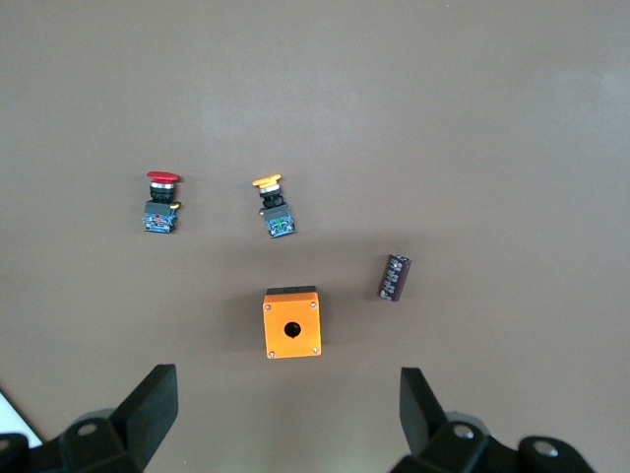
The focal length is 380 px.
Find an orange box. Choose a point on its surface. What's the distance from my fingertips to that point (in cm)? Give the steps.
Where the fingertips would meet: pixel (292, 376), depth: about 16.4 cm
Orange box: pixel (289, 307), depth: about 49.5 cm
Forward = object depth - fingertip depth = 49.5 - 16.4 = 33.1 cm
Right of the fingertips: about -2.5 cm
Down from the fingertips: about 3.1 cm
Total distance = sqrt(forward^2 + right^2 + down^2) = sqrt(33.1^2 + (-2.5)^2 + 3.1^2) = 33.3 cm
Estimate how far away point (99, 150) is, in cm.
50.3
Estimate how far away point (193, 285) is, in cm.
54.5
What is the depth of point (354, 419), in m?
0.600
